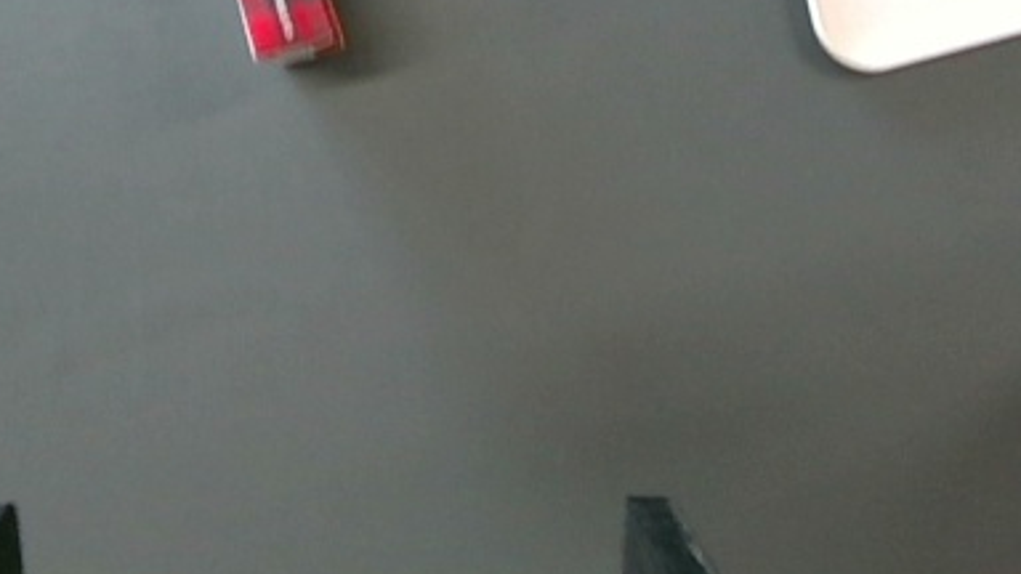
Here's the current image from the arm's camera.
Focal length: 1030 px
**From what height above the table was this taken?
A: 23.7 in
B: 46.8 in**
A

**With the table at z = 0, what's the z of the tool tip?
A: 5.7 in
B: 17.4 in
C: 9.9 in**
B

